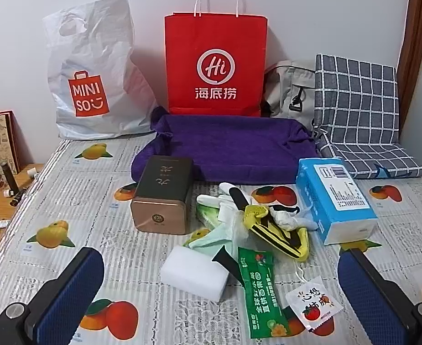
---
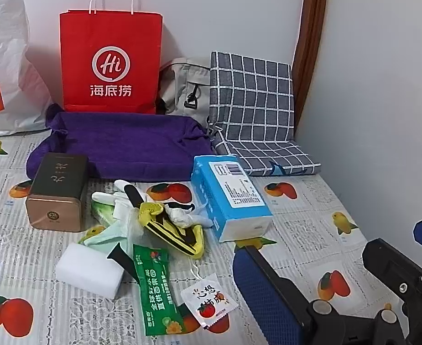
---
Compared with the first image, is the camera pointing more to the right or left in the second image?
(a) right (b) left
(a)
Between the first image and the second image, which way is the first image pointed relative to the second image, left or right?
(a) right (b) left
(b)
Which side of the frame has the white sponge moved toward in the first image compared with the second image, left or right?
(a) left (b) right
(b)
